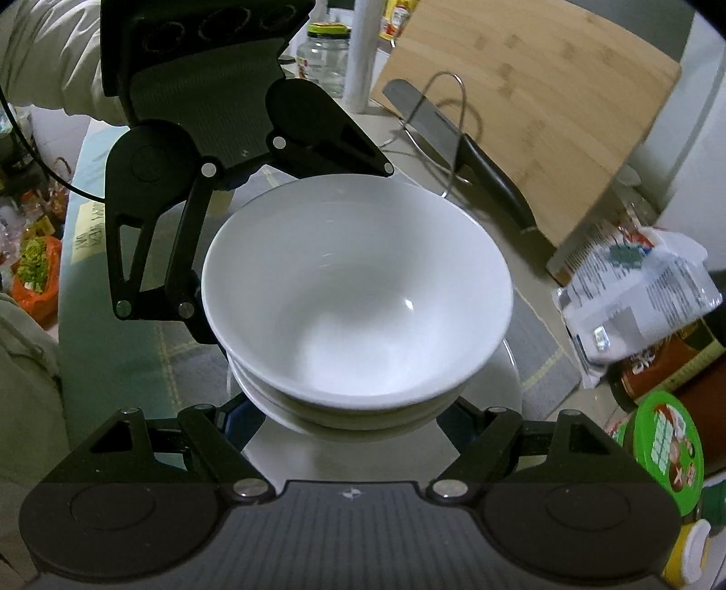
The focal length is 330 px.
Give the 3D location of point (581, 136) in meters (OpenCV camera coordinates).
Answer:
(0.219, -0.167, 0.234)

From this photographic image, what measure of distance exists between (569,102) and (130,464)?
0.39 m

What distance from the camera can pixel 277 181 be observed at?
0.37 m

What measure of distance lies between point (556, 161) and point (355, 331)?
278 millimetres

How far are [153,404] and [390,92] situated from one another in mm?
460

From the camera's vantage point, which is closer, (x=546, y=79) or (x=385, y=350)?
(x=385, y=350)

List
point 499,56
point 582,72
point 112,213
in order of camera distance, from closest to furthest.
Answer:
point 112,213 < point 582,72 < point 499,56

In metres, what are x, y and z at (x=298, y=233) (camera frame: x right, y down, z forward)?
(-0.022, -0.033, 0.139)

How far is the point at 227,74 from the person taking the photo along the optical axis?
0.413 ft

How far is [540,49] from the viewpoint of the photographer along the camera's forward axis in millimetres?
232

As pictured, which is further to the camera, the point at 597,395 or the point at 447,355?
the point at 597,395

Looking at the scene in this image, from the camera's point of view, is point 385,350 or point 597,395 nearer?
point 385,350

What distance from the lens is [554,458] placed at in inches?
2.41

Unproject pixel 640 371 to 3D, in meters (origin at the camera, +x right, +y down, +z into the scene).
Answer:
(0.259, 0.054, 0.217)

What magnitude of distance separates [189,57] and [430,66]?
0.36m

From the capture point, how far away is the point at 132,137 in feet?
0.37

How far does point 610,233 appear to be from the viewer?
26.4 cm

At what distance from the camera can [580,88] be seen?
0.22 metres

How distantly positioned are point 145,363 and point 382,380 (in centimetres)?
19.1

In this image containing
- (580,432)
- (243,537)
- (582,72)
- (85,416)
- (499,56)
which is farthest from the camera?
(499,56)

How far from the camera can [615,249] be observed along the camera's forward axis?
228mm

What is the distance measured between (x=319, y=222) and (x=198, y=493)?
0.12 metres

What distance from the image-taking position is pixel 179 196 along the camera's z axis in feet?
0.42
